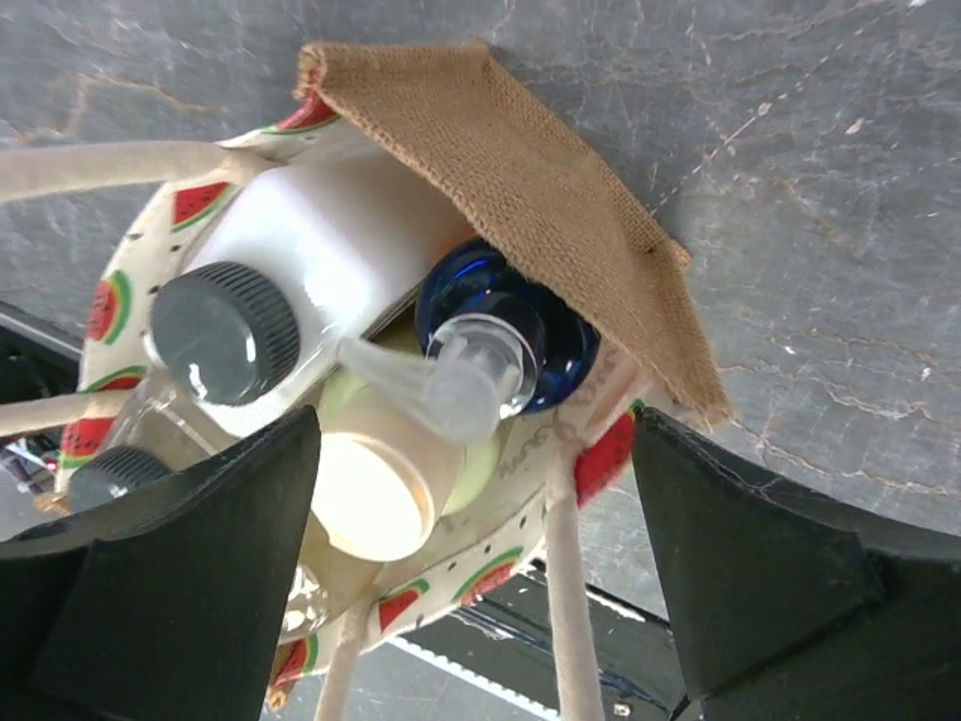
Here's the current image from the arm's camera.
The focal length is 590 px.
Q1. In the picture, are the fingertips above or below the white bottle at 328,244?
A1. below

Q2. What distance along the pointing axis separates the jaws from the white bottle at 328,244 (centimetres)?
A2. 3.1 centimetres

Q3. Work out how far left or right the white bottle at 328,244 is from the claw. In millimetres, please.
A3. left by 35 millimetres

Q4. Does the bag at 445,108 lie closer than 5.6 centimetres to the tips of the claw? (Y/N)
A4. N

